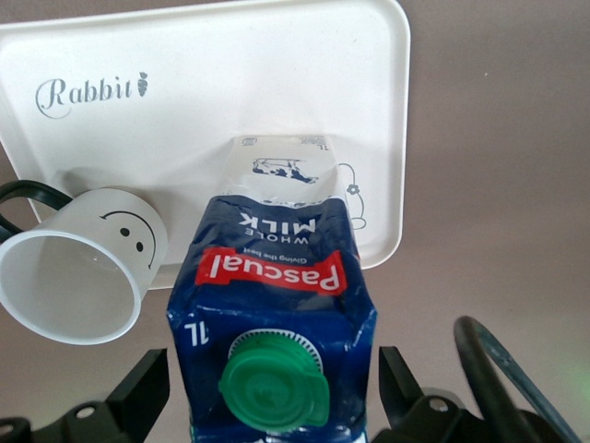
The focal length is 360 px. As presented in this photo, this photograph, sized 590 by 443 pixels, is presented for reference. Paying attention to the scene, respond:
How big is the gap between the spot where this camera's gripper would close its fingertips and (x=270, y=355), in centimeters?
5.3

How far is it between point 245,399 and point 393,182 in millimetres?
230

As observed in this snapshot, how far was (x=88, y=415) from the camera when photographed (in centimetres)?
10.2

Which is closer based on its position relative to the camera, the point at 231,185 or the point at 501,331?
the point at 231,185

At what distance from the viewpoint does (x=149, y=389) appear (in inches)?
5.12

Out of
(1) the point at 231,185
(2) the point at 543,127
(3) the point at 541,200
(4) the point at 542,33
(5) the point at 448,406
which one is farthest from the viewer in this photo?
(3) the point at 541,200

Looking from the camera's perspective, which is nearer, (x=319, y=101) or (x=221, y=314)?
(x=221, y=314)

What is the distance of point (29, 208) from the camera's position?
11.79 inches

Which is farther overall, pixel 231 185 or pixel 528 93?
pixel 528 93

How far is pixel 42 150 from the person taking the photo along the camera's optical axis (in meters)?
0.28

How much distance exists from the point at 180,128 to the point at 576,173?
1.108 ft

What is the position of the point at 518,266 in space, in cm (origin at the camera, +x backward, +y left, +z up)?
(-35.2, -22.0, -4.3)

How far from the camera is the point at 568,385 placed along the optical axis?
436 mm

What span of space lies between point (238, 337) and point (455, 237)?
0.896ft

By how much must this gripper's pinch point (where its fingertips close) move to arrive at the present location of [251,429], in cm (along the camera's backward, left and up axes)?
(3.2, 0.6, -1.7)

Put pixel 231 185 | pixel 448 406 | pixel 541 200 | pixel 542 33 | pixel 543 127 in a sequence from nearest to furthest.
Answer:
1. pixel 448 406
2. pixel 231 185
3. pixel 542 33
4. pixel 543 127
5. pixel 541 200

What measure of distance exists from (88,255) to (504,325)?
1.388ft

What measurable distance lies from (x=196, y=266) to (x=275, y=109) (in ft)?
0.57

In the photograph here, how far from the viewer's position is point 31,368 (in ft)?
1.27

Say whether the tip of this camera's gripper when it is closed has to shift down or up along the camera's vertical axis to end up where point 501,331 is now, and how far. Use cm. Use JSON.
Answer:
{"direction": "down", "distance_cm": 6.1}

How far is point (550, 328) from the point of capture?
392 mm

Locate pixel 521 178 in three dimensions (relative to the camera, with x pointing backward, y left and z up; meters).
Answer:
(-0.309, -0.196, 0.039)

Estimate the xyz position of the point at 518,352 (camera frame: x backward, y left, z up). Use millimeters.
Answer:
(-408, -255, -149)

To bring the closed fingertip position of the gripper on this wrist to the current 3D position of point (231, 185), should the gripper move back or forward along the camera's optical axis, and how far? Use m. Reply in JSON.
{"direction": "forward", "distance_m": 0.031}

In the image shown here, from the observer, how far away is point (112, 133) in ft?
0.90

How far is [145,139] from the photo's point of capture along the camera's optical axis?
0.917 ft

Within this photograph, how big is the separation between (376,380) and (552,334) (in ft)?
0.67
